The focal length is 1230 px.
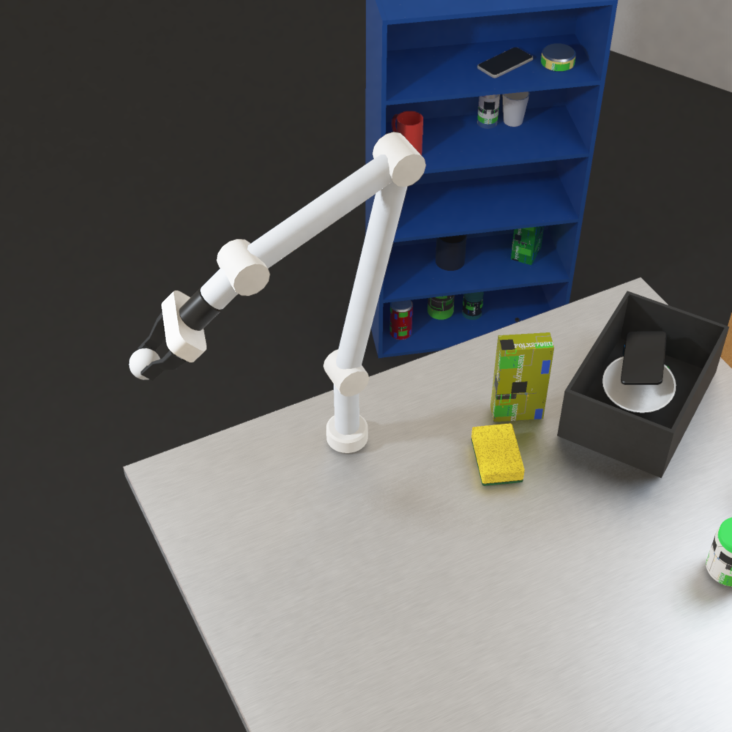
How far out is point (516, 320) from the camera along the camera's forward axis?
12.232ft

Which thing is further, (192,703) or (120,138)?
(120,138)

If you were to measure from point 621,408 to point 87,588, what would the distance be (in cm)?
152.3

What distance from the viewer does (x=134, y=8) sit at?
5.056 meters

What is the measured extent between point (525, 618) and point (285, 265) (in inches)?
85.04

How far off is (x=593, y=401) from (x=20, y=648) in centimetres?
160.1

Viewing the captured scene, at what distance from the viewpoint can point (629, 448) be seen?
7.081 ft

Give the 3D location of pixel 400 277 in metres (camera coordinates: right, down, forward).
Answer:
(0.098, -0.257, 3.545)

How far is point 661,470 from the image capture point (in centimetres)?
215.2

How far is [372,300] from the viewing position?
78.07 inches

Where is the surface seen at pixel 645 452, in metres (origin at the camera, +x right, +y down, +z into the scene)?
(0.488, 0.152, 2.145)

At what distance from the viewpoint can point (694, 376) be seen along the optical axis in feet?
7.660

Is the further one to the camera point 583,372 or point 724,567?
point 583,372

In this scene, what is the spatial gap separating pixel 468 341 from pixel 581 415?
328mm

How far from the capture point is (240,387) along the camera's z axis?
355.6cm

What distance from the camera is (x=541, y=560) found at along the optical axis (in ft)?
6.700

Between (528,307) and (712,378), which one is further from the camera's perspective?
(528,307)
